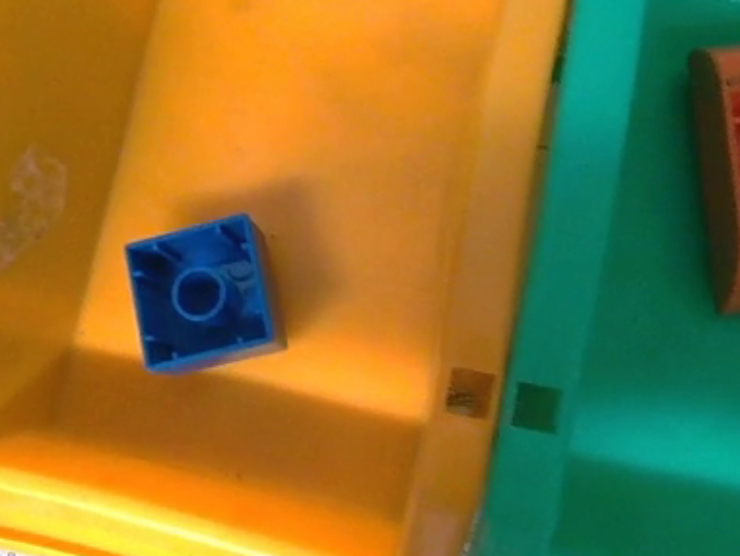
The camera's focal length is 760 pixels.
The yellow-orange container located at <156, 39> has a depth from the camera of 0.216 metres.
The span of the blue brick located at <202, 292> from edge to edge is 0.033 metres.
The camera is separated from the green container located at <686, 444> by 0.177 metres.
